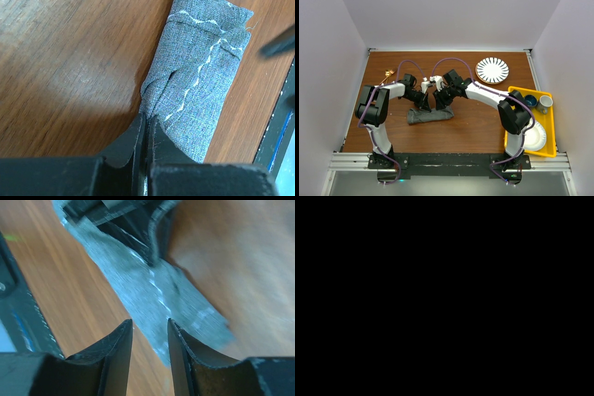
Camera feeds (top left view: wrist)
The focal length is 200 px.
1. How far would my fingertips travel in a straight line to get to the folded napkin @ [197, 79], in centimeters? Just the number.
4.8
